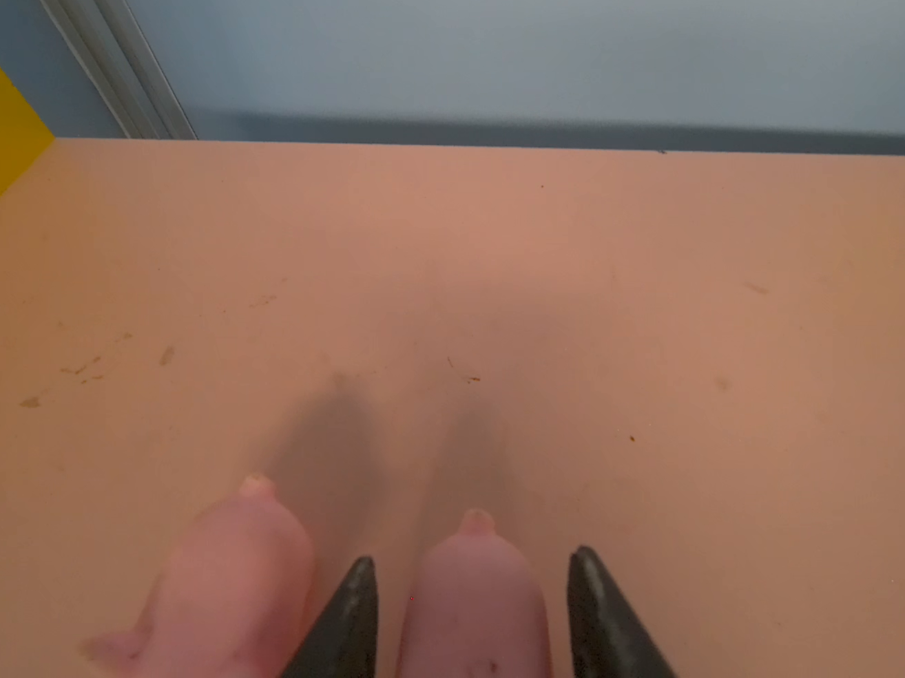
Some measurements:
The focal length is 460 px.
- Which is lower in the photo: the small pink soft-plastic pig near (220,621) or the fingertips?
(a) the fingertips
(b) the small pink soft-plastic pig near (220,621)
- (b)
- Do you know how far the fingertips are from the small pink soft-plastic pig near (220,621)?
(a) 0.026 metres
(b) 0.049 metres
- (b)
